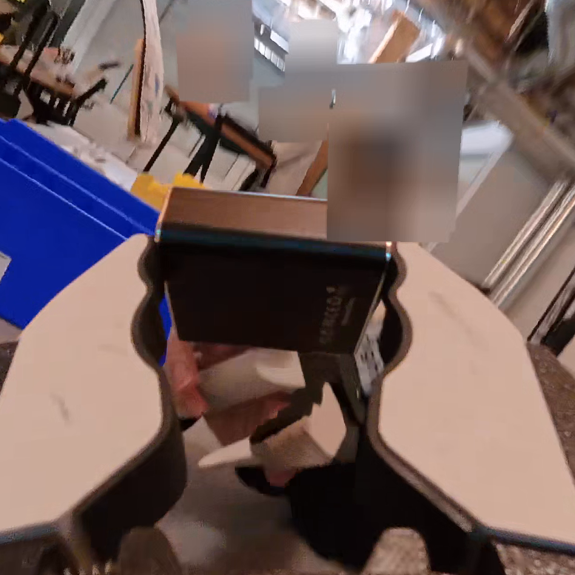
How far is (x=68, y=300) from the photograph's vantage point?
3.86 inches

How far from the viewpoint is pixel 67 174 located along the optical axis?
51.9 centimetres

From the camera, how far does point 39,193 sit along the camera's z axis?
1.063 feet

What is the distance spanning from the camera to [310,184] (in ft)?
12.247

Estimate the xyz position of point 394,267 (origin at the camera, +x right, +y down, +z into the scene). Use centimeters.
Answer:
(2.5, -0.5, 11.7)

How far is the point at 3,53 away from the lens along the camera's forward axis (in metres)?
3.281

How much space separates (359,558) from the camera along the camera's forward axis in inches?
14.06

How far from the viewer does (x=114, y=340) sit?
0.088 m

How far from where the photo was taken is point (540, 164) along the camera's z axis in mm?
4067

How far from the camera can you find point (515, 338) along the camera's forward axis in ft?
0.300
